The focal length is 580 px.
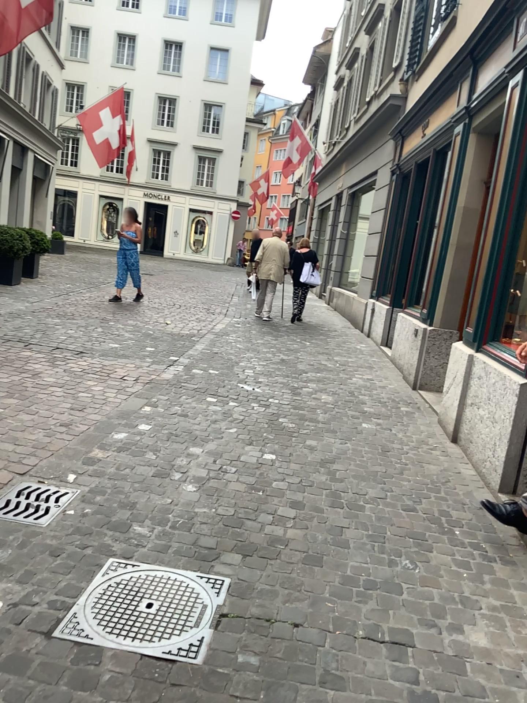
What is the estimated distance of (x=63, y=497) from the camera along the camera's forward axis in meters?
2.88

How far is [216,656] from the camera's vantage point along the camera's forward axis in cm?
191

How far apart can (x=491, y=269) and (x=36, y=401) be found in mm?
3565

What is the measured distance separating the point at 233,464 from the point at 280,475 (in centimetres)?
30

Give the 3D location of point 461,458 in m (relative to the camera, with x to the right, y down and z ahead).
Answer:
(1.38, 0.80, 4.06)

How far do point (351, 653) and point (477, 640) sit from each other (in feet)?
1.69

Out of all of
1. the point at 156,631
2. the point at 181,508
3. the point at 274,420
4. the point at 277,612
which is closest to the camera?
the point at 156,631

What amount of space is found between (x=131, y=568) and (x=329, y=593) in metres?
0.80

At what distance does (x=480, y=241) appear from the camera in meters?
4.65

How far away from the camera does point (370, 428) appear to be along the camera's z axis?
457 centimetres

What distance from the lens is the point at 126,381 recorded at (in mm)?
4945

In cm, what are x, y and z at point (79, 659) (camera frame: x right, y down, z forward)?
(-57, 98, 182)

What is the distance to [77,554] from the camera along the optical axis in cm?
242

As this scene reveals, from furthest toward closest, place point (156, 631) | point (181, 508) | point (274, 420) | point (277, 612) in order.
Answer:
point (274, 420) > point (181, 508) > point (277, 612) > point (156, 631)

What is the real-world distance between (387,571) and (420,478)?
121 centimetres

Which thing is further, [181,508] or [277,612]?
[181,508]

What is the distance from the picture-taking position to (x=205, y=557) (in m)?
2.49

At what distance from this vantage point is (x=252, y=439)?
13.2 ft

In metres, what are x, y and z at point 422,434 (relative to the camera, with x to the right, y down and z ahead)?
(1.26, 0.71, 4.58)

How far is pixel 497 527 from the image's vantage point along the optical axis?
3.05 m

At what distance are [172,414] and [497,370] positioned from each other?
2.29 m

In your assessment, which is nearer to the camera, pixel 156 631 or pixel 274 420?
pixel 156 631
